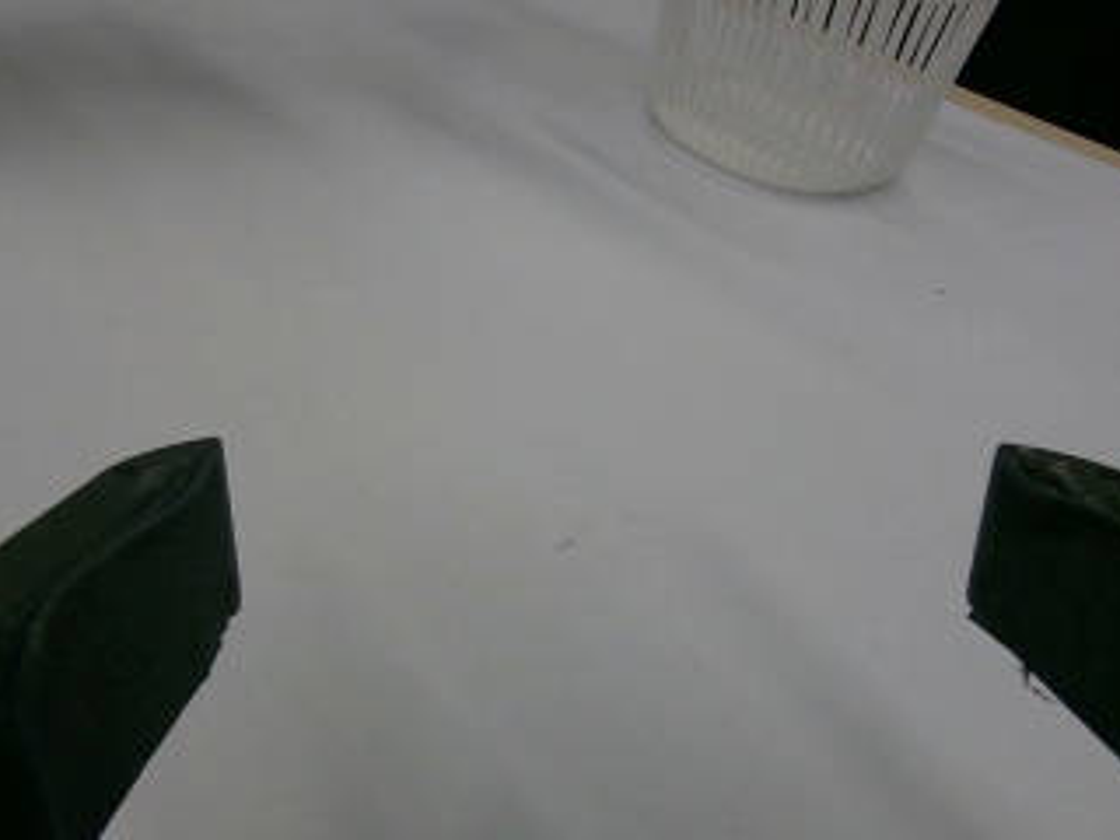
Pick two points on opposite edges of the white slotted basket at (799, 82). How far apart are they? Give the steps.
True size ≈ 12.2 cm
Opposite edges: (652, 96), (943, 96)
Size in pixels = 943 − 652 = 291 px
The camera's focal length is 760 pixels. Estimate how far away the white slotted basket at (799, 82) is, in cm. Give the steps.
Depth = focal length × true size / size in pixels = 760 × 12.2 / 291 = 31.9 cm
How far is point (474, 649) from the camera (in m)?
0.16
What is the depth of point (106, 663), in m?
0.06
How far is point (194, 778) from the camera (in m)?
0.14
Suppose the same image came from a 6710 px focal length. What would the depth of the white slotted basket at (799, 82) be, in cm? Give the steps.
Depth = focal length × true size / size in pixels = 6710 × 12.2 / 291 = 281.3 cm
